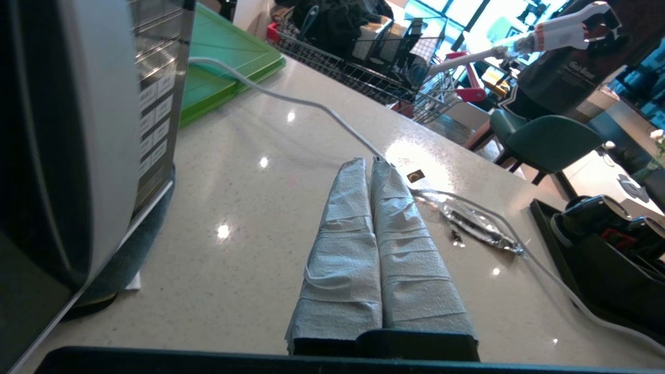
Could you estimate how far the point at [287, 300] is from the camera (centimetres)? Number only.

32.2

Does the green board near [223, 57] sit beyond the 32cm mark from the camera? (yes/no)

yes

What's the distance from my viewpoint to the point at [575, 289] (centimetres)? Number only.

53.3

